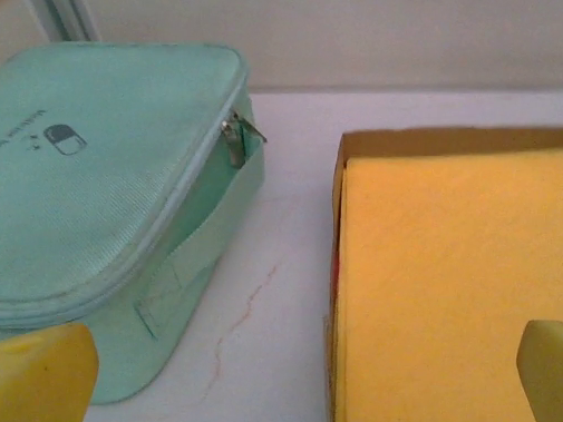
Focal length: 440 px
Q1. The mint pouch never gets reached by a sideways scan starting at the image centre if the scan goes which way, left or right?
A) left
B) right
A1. B

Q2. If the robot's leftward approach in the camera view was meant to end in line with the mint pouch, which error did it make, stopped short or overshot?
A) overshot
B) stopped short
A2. B

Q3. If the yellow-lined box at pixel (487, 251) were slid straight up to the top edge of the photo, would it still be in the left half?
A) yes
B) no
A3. B

